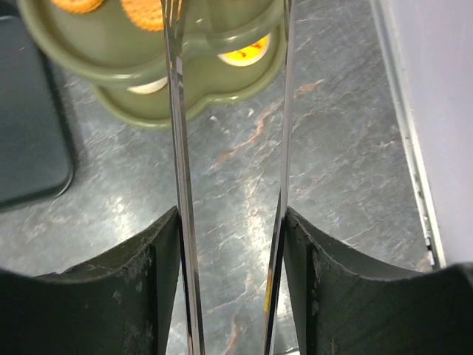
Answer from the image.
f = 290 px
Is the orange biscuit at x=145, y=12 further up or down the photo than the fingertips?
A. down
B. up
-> B
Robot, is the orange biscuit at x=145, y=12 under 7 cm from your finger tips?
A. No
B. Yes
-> A
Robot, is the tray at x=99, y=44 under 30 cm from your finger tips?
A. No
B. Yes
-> B
